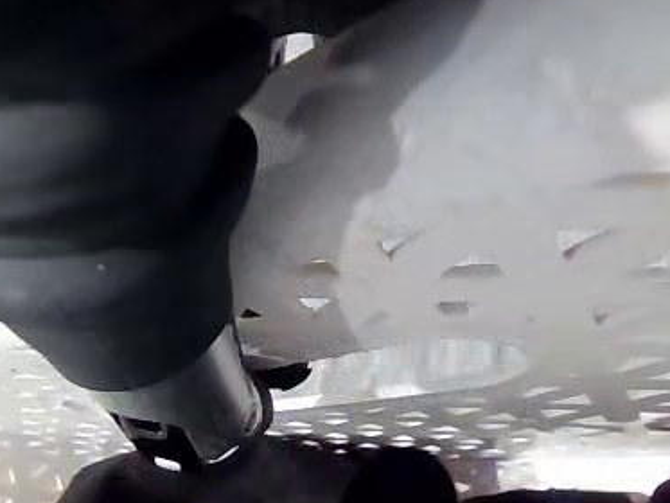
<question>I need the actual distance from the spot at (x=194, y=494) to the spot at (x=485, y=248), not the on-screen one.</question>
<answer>9.4 cm</answer>
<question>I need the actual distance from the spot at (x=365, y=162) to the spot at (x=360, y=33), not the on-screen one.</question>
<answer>1.4 cm</answer>
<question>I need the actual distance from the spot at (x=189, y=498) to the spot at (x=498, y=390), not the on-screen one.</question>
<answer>7.7 cm</answer>
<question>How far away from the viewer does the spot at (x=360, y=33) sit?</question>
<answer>5.9 cm</answer>
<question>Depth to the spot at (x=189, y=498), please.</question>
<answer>12.4 cm</answer>
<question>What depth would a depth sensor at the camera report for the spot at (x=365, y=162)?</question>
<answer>6.7 cm</answer>
